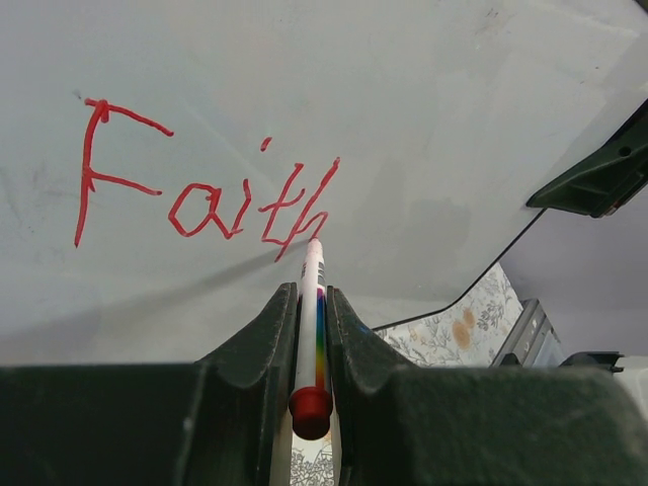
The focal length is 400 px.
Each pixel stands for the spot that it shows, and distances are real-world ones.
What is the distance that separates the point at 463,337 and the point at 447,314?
42 mm

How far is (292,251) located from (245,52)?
11.1 centimetres

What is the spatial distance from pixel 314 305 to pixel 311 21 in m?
0.092

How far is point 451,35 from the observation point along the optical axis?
160 millimetres

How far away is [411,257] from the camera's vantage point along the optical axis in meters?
0.296

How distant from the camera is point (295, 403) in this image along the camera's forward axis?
9.0 cm

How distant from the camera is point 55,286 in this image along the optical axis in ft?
0.489

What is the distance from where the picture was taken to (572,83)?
23.3 cm

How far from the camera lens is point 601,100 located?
26.6 centimetres

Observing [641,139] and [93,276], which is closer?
[93,276]

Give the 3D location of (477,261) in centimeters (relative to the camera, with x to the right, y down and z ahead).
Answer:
(15.4, 1.4, 37.7)

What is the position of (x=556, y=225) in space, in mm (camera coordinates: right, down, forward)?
(410, -37, 671)

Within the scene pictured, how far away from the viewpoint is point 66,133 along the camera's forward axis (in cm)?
11.4

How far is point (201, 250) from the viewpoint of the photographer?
177mm

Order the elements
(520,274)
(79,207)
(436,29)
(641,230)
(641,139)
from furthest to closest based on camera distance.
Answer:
(520,274), (641,230), (641,139), (436,29), (79,207)

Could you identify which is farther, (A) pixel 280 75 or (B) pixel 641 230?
(B) pixel 641 230

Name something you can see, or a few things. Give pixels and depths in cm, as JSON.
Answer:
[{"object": "thin white red-ended marker", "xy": [312, 265], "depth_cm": 16.9}, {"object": "red handwritten lettering", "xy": [204, 197], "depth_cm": 15.7}]

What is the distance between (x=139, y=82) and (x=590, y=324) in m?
0.823
